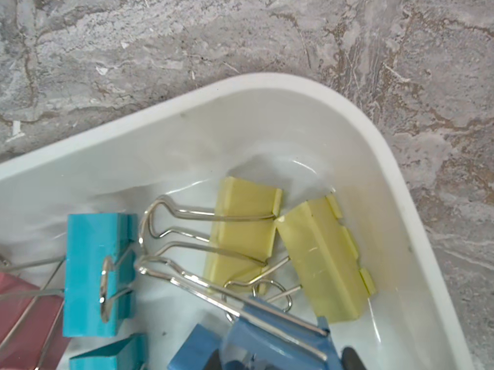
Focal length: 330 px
Suppose a robot drags the blue clip at (98, 276) a little to the right. Relative to the image, is that away from the centre or toward the centre? -> Toward the centre
If the image is rotated 180 degrees, which side of the yellow clip at (339, 288) does the pink clip at (27, 360) end up on: right or left? -> Right
Sorting by position in the frame with the highest in the image listed first, which of the pink clip at (27, 360) or the yellow clip at (339, 288) comes first? -> The yellow clip
To put a marker next to the yellow clip at (339, 288) on the side farthest from the pink clip at (27, 360), should it go on the left or right of the yellow clip at (339, 288) in the photo? -> Right
